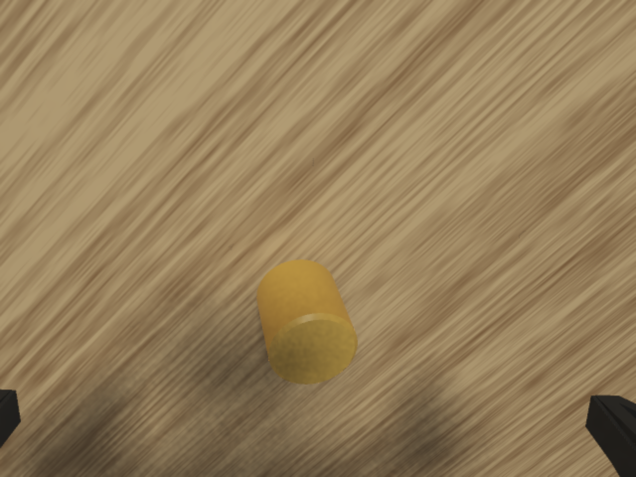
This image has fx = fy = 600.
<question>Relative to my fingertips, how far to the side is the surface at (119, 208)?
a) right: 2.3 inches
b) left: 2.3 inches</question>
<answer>b)</answer>
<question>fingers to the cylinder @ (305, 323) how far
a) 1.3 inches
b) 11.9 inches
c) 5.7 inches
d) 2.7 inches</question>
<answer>d)</answer>
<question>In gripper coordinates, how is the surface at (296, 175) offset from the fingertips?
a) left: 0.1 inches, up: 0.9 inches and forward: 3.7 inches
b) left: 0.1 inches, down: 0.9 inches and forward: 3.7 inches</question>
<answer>a)</answer>
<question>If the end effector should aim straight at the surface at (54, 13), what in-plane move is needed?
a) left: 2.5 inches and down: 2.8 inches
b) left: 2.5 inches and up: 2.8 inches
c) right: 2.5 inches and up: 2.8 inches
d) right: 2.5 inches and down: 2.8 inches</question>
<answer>b)</answer>
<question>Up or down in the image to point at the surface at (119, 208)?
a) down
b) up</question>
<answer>b)</answer>
